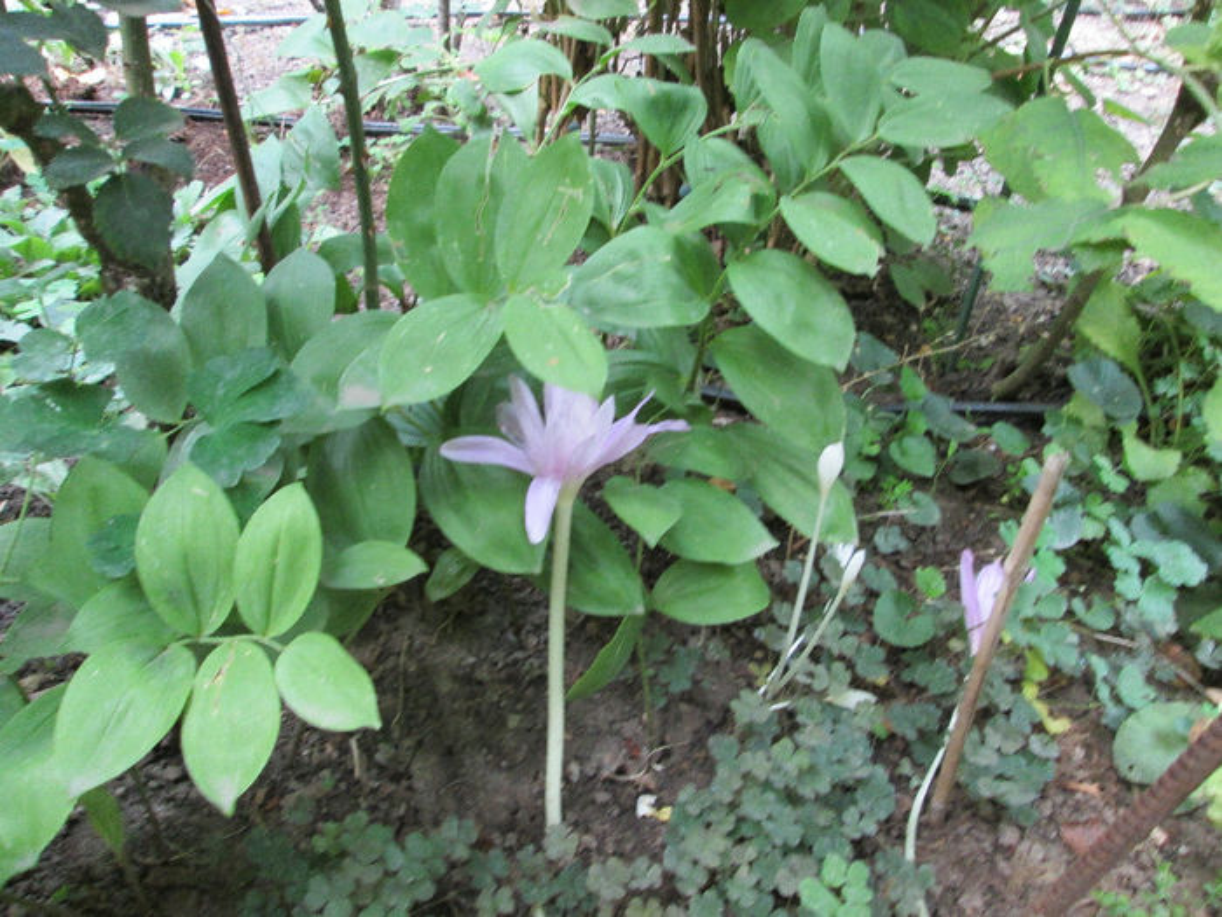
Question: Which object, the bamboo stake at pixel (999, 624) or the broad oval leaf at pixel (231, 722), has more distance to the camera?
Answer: bamboo stake

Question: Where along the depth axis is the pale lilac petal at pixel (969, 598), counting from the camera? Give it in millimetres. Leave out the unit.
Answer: 649

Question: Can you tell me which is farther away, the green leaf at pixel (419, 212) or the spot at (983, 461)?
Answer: spot at (983, 461)

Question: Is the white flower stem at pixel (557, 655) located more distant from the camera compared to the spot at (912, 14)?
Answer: No.

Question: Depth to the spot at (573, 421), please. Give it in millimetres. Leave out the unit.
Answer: 576

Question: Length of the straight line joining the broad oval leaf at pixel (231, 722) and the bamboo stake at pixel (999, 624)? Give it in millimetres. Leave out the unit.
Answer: 349

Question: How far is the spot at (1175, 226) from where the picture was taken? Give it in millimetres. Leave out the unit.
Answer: 647

